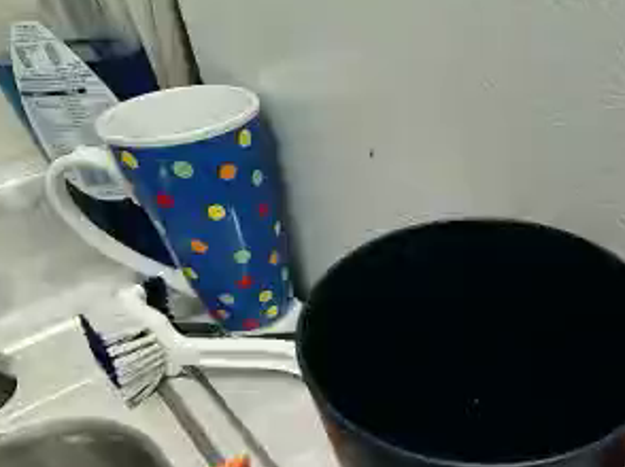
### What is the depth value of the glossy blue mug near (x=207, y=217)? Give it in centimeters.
Maybe 33.4 cm.

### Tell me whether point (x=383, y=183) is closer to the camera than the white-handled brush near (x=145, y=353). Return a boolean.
true

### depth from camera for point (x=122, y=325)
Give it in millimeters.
Estimated at 333 mm.

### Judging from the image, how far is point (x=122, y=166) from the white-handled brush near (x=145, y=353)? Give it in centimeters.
They're about 10.7 cm apart.

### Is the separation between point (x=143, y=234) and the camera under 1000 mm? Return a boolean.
true

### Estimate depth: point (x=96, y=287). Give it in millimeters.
464 mm or so.

